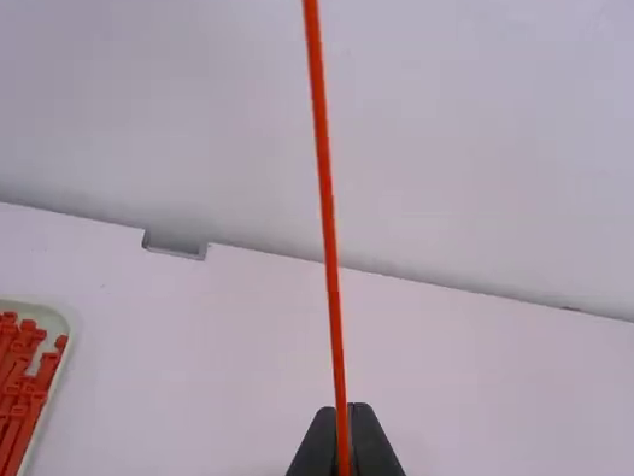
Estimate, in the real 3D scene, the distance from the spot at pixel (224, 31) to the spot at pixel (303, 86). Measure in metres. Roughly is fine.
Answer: Approximately 0.08 m.
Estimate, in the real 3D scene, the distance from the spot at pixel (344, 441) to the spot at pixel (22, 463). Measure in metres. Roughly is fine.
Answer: Approximately 0.32 m.
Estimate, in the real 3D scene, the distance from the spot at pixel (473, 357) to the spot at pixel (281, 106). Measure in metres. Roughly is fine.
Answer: Approximately 0.34 m.
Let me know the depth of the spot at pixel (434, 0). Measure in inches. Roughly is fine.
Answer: Approximately 16 in.
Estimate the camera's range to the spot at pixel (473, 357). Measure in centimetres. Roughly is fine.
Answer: Approximately 52 cm.
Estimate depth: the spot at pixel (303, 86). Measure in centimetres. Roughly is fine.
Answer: Approximately 45 cm.
